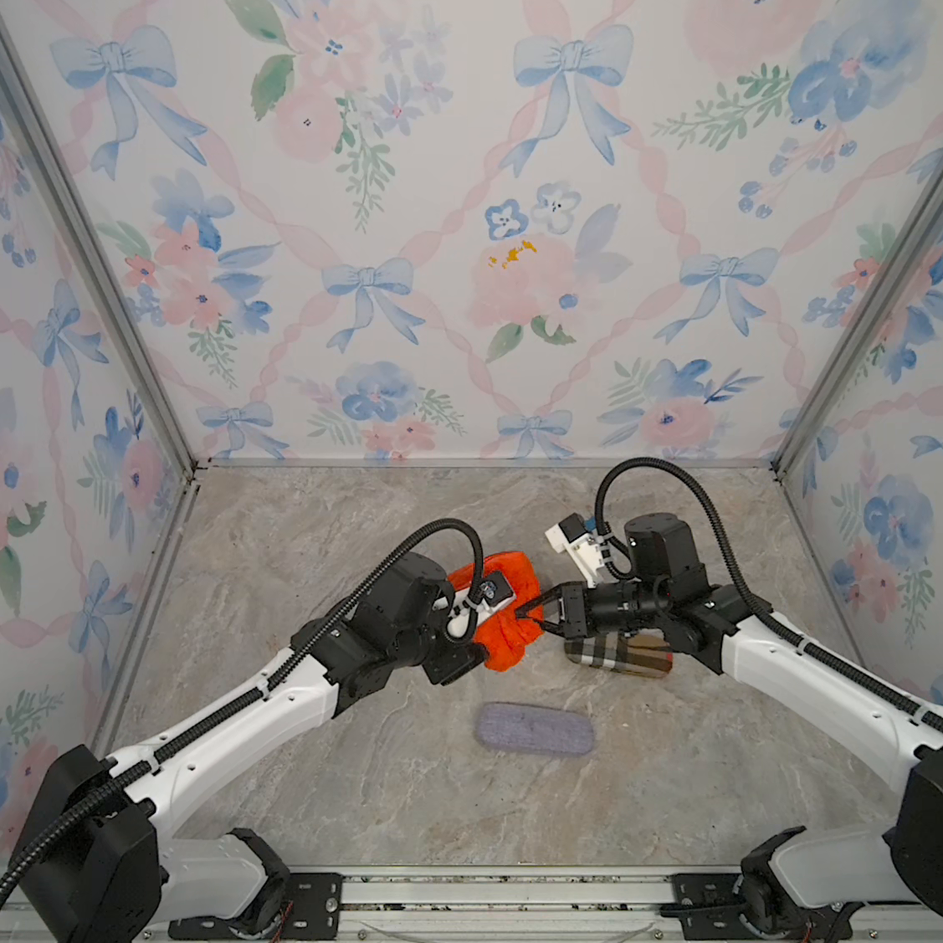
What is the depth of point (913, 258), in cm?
90.7
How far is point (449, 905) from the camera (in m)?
0.773
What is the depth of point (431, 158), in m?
0.853
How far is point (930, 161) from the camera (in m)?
0.840
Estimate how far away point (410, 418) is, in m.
1.195
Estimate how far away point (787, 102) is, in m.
0.800
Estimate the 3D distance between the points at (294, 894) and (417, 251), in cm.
89.9
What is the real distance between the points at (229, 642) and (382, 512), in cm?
35.0
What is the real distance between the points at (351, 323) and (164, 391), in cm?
37.5
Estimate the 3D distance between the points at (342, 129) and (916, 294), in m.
0.857
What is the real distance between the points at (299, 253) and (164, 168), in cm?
20.3
